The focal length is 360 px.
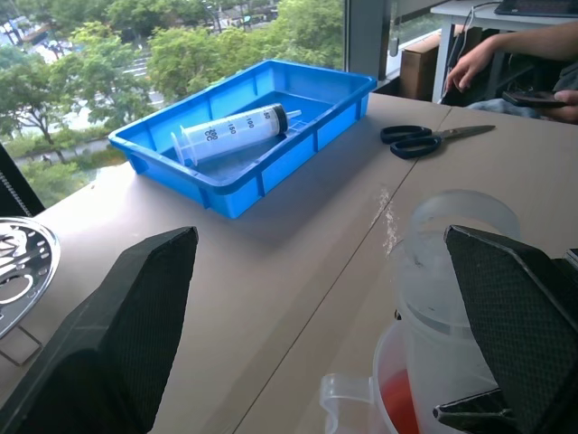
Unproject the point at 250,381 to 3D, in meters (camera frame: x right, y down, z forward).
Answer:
(-0.031, 0.120, 0.270)

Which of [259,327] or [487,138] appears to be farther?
[487,138]

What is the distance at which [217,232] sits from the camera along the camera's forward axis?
1.313 ft

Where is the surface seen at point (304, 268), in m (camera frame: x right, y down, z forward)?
(0.012, 0.047, 0.350)

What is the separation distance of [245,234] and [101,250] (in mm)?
158

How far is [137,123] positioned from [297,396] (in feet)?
1.371

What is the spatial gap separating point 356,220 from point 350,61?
1.094 meters

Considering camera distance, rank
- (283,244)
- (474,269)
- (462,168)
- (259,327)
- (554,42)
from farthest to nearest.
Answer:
(554,42)
(462,168)
(283,244)
(259,327)
(474,269)

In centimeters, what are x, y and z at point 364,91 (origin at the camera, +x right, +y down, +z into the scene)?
(10.5, -18.7, 53.1)

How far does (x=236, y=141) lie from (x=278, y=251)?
204 millimetres

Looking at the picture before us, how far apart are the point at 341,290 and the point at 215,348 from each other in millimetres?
119

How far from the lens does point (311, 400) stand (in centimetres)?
25.5

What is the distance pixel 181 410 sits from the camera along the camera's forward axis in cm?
25.7

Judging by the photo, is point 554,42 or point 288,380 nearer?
point 288,380

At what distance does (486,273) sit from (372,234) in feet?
0.982

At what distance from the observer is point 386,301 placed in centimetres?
31.4

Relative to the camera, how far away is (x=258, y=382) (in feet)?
0.881

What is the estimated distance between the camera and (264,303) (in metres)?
0.322

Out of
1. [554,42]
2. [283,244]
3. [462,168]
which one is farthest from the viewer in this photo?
[554,42]

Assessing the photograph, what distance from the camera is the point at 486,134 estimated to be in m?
0.515

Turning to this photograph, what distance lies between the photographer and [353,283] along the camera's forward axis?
1.089 feet

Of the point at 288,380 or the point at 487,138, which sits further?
the point at 487,138

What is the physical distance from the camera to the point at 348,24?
4.098 ft
